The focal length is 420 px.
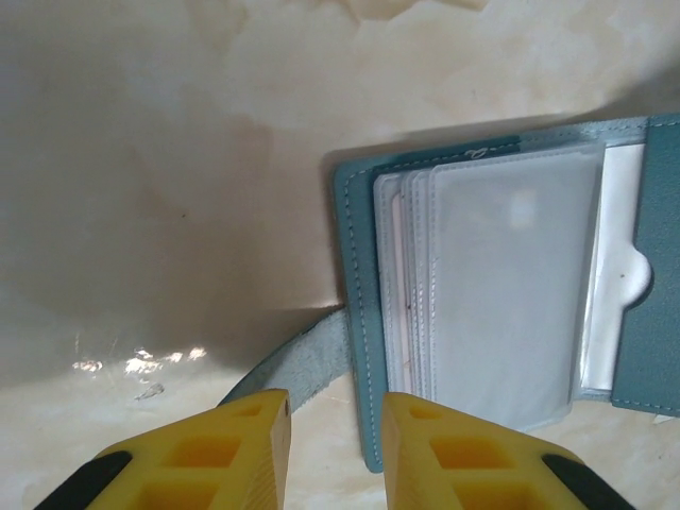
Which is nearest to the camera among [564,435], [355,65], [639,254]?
[355,65]

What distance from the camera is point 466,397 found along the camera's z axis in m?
0.135

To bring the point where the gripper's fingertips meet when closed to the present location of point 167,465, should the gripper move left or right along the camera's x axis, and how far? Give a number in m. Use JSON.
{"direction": "left", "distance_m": 0.025}

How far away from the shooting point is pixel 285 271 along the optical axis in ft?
0.376

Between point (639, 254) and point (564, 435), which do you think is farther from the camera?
point (564, 435)

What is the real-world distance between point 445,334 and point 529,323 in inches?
1.20

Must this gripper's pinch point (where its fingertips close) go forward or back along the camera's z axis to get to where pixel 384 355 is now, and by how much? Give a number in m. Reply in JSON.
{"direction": "forward", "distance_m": 0.033}

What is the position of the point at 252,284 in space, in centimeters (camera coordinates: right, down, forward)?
(-2.2, 0.7, 11.3)

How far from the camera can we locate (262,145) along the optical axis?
103 millimetres

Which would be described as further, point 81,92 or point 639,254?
point 639,254

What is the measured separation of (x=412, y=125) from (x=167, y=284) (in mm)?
77

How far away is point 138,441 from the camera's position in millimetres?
67

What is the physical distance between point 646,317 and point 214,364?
142 mm

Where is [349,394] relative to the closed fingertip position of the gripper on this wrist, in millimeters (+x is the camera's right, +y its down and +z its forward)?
(4, 9, 39)

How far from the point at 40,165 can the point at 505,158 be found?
112mm

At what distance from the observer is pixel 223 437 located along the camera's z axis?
0.229 ft

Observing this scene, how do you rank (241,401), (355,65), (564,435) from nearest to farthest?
1. (241,401)
2. (355,65)
3. (564,435)

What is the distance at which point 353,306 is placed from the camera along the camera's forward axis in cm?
11.9

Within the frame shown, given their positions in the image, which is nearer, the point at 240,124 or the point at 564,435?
the point at 240,124

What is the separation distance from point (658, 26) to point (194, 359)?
0.170 meters

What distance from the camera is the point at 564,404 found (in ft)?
0.489

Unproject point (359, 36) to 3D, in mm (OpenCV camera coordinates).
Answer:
(7, -55, 102)

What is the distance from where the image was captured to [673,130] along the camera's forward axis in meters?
0.120

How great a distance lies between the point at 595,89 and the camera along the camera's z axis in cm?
12.7

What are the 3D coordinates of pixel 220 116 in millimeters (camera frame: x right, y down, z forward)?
(-27, -34, 98)

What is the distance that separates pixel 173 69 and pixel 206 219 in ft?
0.114

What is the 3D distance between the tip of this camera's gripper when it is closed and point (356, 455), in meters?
0.058
